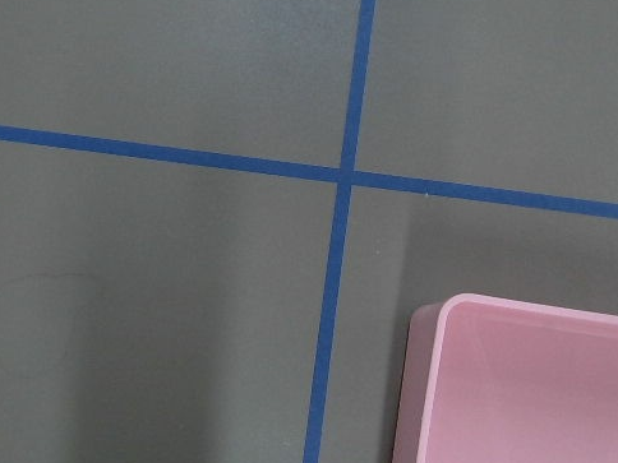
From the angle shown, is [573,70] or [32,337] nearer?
[32,337]

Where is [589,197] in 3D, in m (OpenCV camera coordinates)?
(0.192, -0.024, 0.415)

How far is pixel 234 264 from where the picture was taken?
40.0cm

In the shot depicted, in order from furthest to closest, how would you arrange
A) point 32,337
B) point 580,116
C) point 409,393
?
point 580,116
point 32,337
point 409,393

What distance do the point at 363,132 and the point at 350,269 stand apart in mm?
96

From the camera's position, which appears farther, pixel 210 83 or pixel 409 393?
pixel 210 83

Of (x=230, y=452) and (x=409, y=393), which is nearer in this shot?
(x=409, y=393)

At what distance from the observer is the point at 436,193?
1.347ft

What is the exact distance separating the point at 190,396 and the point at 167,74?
0.221 metres

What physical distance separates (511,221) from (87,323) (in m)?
0.297

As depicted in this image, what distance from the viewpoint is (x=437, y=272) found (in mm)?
406

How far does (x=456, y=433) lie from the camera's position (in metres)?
0.396

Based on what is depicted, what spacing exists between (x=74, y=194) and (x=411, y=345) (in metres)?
0.247

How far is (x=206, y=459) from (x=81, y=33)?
0.305m

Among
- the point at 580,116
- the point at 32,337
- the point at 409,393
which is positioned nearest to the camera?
the point at 409,393

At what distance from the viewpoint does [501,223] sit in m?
0.411

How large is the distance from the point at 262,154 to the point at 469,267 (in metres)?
0.161

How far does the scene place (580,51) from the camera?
16.66 inches

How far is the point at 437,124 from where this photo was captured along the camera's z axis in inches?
16.31

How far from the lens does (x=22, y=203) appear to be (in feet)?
1.301

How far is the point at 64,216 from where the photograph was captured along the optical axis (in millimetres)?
397

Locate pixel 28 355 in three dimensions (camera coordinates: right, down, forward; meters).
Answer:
(-0.189, 0.083, 0.389)

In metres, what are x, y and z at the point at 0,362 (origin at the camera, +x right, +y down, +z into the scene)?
(-0.207, 0.089, 0.388)
